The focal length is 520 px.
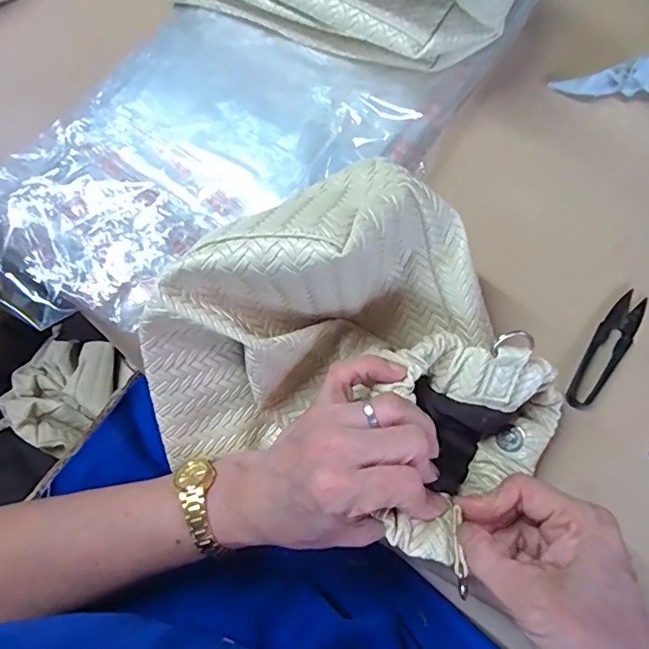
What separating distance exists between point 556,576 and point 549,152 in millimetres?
324

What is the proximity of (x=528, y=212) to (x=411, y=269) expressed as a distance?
0.142 m

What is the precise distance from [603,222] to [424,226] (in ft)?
0.624

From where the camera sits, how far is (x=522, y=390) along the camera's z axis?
1.027ft

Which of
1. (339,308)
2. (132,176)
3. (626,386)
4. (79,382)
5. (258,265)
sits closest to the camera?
(258,265)

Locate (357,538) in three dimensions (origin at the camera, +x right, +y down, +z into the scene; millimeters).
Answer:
(19, 121, 296)

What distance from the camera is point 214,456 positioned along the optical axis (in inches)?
13.58

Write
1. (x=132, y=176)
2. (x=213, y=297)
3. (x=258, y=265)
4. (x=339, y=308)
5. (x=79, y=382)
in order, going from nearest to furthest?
(x=258, y=265) < (x=213, y=297) < (x=339, y=308) < (x=132, y=176) < (x=79, y=382)

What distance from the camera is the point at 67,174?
41.5 centimetres

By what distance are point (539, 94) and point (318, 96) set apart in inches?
7.42

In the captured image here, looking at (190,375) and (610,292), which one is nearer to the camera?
(190,375)

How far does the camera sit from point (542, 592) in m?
0.253

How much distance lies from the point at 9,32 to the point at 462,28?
457mm

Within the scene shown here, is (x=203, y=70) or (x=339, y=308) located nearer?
(x=339, y=308)

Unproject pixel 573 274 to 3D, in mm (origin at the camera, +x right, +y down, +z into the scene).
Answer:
(189, -38, 396)

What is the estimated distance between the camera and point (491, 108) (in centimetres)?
43.8

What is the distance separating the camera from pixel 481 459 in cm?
34.2

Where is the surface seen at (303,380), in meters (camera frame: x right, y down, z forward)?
(-0.014, 0.037, 0.345)

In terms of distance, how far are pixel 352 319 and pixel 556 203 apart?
0.201 meters

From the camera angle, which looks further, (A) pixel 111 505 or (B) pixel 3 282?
(B) pixel 3 282

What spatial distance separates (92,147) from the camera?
419 millimetres

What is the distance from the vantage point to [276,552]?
0.398m

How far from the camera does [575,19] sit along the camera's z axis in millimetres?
478
